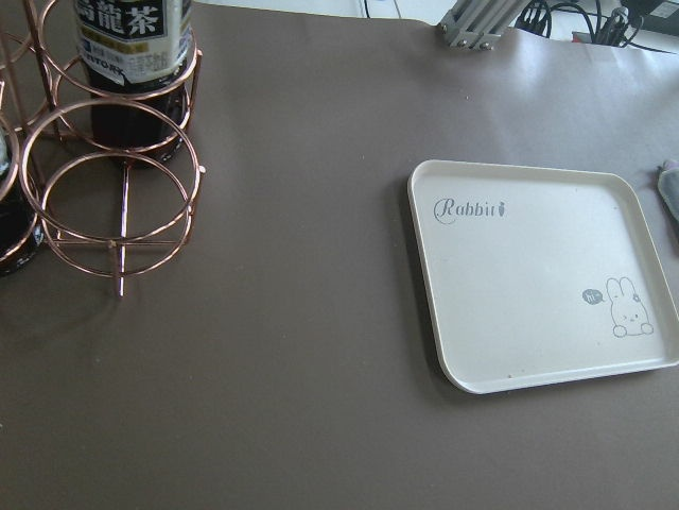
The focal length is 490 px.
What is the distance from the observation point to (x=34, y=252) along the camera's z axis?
0.334m

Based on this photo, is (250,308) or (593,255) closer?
(250,308)

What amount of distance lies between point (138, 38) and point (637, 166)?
0.595 meters

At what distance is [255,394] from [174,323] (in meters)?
0.078

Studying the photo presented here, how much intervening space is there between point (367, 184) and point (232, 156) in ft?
0.407

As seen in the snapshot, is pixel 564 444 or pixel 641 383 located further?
pixel 641 383

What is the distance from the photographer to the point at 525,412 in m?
0.437

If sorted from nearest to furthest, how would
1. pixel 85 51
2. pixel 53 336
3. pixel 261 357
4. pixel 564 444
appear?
1. pixel 85 51
2. pixel 53 336
3. pixel 261 357
4. pixel 564 444

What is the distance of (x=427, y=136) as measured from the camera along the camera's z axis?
0.503 m

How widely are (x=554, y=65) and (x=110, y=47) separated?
54.9cm

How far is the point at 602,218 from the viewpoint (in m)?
0.557

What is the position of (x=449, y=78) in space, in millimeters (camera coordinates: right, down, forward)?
(120, -198, 544)

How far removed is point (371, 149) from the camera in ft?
1.551

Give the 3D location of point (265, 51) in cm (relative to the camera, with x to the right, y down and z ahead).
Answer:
(-7.0, -19.5, 46.6)

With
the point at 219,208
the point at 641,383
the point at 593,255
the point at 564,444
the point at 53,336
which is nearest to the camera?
the point at 53,336

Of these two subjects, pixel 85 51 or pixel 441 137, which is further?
pixel 441 137

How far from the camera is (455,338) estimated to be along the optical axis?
17.10 inches

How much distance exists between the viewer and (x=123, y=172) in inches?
14.89

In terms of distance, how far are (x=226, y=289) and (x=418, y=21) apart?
1.260ft

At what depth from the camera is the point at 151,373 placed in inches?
13.35

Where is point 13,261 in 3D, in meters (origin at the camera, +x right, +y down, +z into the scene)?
(-0.210, 0.003, 0.316)

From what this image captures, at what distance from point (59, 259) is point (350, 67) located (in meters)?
0.322

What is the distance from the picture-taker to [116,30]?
9.91 inches
